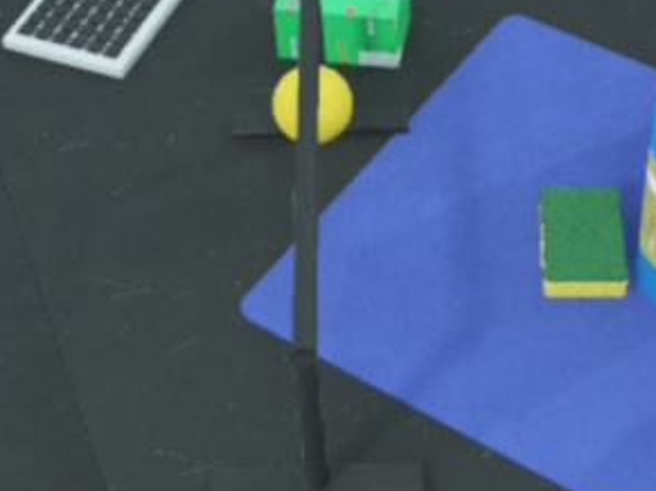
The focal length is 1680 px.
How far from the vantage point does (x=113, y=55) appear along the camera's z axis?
5.232 ft

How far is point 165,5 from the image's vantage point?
1.643m

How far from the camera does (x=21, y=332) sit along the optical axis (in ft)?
7.615

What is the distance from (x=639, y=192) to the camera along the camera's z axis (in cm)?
146.1

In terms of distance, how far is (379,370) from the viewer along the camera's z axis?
1.350m

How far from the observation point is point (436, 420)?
131.7 cm
